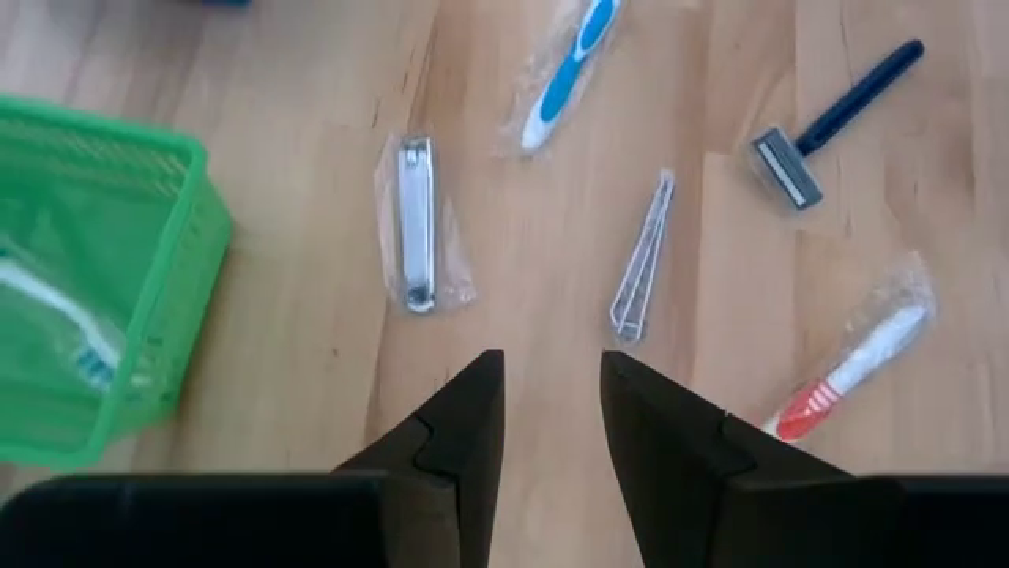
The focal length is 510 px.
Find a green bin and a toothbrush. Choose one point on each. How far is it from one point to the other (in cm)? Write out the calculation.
Green bin: at (114, 213), depth ~ 22.3 cm
Toothbrush: at (547, 109), depth ~ 24.0 cm
Offset across the image ~ 19.9 cm
Depth offset = 24.0 - 22.3 = 1.7 cm
Straight-line distance = sqrt(offset across the image**2 + depth offset**2) = sqrt(19.9**2 + 1.7**2) = 20.0 cm
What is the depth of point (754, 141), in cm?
23.5
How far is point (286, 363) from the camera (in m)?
0.217
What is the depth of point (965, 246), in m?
0.245
